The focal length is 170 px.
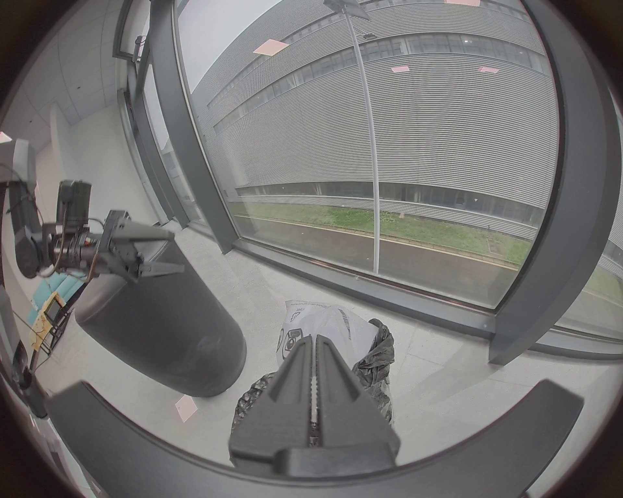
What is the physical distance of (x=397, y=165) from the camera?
0.357 metres

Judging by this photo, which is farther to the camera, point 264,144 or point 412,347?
point 264,144

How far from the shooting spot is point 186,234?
5.920 ft

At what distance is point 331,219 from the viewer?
1.923ft

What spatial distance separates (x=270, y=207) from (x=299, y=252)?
25.0cm

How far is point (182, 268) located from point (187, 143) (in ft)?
2.829

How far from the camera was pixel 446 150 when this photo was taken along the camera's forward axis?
0.880 feet

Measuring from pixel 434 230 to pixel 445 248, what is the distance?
6.2 cm

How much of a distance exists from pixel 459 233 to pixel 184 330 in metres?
0.694

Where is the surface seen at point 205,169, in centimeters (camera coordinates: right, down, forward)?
(-63.5, -48.4, 85.6)

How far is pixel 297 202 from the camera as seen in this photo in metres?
0.637

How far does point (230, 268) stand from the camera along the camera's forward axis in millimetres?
964

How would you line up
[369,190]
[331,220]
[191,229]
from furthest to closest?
1. [191,229]
2. [331,220]
3. [369,190]

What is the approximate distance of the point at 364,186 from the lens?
0.441 meters

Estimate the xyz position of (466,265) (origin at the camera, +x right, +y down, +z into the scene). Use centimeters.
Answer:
(43.4, 4.4, 36.8)

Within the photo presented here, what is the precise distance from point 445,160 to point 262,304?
0.776 m

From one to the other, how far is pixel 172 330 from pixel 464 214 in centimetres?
70.6

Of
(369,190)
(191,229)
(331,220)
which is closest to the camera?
(369,190)

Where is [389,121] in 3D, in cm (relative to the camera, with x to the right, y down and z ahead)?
(17.7, -29.2, 30.3)

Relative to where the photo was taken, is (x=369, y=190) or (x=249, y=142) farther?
(x=249, y=142)

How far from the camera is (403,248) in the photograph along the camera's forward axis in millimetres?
476

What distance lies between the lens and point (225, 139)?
25.93 inches
